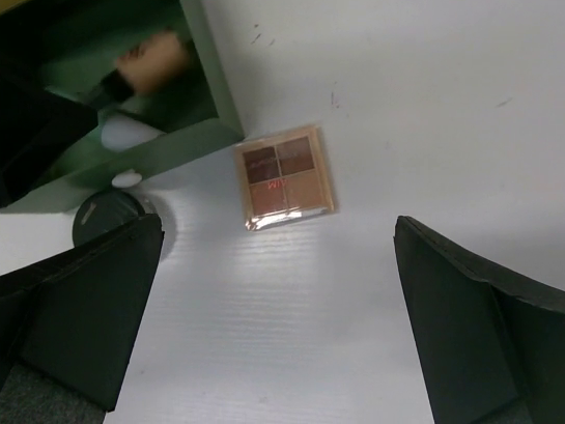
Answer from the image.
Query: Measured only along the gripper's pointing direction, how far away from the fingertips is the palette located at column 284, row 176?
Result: 4.5 in.
